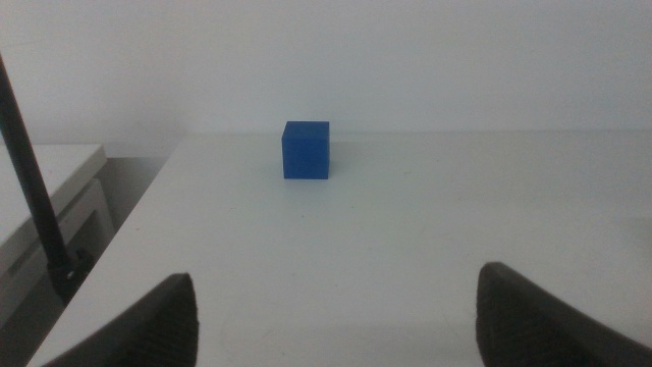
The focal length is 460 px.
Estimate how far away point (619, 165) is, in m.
0.553
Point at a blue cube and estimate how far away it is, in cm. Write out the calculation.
Position in the image: (305, 150)
Opposite edges: (305, 121), (305, 178)
Size in the image = 178 - 121 = 57 px
True size ≈ 6.7 cm
Depth = focal length × true size / size in the image = 460 × 6.7 / 57 = 54.1 cm
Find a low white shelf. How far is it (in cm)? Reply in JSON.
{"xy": [66, 170], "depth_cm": 55.5}
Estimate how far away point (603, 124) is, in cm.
64.8
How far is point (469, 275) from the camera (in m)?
0.384
